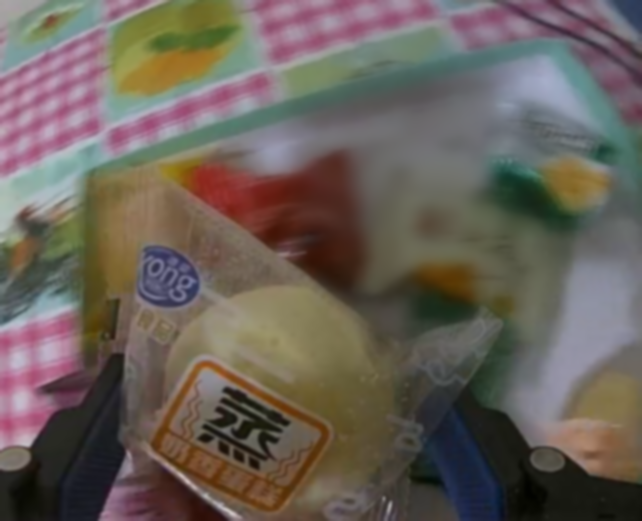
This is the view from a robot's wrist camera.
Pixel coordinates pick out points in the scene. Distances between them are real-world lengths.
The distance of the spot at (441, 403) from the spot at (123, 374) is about 0.066 m.
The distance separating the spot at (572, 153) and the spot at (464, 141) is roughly 0.065 m.
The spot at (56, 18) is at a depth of 0.375 m.
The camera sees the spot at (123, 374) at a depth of 0.097 m.
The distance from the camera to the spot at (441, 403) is 0.095 m.
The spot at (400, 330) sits 0.226 m from the camera.
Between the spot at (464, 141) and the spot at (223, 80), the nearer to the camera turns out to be the spot at (464, 141).
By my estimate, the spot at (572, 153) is 0.208 m from the camera.
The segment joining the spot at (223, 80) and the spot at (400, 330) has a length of 0.198 m.
